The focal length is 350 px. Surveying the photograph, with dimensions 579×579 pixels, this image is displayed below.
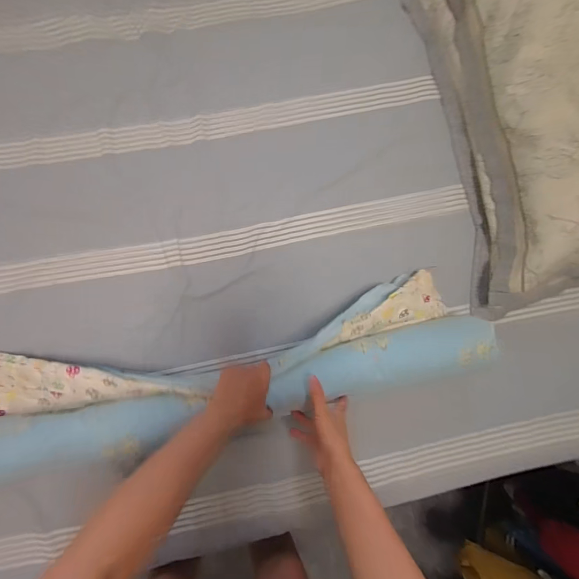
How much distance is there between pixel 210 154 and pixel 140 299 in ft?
1.013

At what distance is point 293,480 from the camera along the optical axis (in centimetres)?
66.8

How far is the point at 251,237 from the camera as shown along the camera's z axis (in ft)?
2.232

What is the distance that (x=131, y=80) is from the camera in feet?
2.114

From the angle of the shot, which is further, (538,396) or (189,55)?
(538,396)

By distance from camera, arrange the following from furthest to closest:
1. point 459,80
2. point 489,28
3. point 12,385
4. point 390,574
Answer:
point 459,80, point 489,28, point 12,385, point 390,574

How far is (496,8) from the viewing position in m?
0.608

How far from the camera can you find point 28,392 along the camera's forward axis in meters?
0.550

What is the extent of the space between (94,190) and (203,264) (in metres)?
0.264

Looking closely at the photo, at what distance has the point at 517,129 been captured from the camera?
24.77 inches

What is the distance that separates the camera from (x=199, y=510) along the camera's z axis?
61.3cm

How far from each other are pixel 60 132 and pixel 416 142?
691 mm

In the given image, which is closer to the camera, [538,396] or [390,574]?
[390,574]

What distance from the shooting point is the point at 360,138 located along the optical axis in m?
0.682

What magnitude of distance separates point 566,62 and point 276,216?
518mm

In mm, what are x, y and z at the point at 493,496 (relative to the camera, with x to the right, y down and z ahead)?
(540, 561, 1050)

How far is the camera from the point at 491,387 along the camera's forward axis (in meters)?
0.927

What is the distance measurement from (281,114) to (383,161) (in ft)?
0.726

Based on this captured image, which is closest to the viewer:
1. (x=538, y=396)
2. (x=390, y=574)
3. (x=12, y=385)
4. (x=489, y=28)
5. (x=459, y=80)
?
(x=390, y=574)

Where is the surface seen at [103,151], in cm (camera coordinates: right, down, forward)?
(-36.2, -26.6, 63.0)

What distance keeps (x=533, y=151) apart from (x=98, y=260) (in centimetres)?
77.3

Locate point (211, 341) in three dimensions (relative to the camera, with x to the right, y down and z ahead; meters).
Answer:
(-0.148, 0.094, 0.632)

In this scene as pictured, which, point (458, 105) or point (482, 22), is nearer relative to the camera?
point (482, 22)
